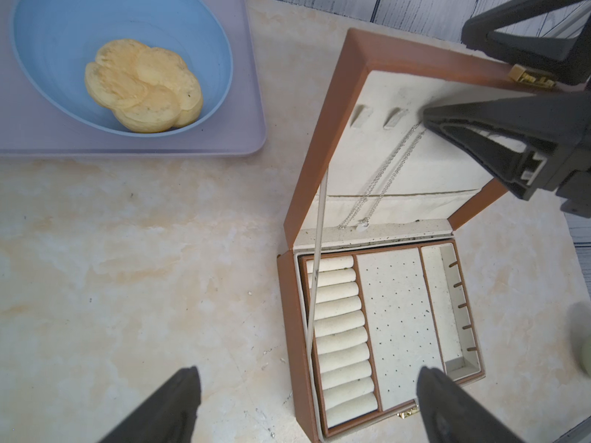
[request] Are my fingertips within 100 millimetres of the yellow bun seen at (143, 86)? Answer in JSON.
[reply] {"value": false}
